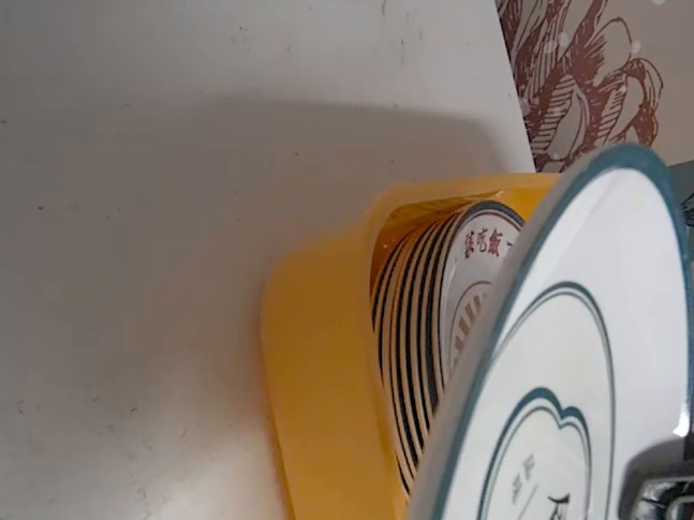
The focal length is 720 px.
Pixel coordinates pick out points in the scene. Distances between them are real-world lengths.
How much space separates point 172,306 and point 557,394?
179mm

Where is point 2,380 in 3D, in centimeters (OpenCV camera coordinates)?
(-10.7, 3.6, 22.5)

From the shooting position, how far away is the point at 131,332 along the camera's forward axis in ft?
0.88

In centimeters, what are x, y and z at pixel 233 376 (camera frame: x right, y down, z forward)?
(-4.8, 4.8, 30.5)

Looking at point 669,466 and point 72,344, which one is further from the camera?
point 72,344

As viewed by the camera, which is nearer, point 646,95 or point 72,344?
point 72,344

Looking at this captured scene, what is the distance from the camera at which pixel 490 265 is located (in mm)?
389

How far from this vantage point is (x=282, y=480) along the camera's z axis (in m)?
0.32

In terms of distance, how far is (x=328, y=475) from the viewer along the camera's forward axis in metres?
0.28

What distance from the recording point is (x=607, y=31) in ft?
2.13

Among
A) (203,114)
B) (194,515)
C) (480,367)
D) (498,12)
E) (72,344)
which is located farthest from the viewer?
(498,12)

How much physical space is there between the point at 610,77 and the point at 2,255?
562 mm

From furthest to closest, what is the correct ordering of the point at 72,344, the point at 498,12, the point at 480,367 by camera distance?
the point at 498,12 → the point at 72,344 → the point at 480,367

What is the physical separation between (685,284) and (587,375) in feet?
0.17

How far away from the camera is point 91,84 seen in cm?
27.8

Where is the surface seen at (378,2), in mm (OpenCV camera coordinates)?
(20, -143, 465)

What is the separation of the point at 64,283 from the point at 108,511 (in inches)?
2.94

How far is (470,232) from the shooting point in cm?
36.8

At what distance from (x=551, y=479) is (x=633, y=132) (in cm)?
56.5

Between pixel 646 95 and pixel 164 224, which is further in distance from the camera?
pixel 646 95

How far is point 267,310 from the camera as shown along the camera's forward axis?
1.006 ft

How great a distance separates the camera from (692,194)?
2.104ft

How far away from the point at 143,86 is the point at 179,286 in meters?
0.07
